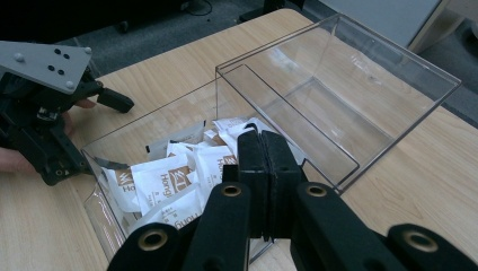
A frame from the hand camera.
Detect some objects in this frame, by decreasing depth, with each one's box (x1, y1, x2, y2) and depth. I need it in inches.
- clear plastic box: [83, 15, 460, 259]; 14.5 in
- white paper packet: [212, 116, 247, 131]; 10.4 in
- white paper packet: [147, 121, 205, 160]; 10.3 in
- white paper packet: [203, 129, 227, 146]; 10.3 in
- white paper packet: [194, 146, 237, 201]; 8.8 in
- white paper packet: [131, 154, 191, 216]; 8.3 in
- white paper packet: [129, 183, 203, 233]; 7.6 in

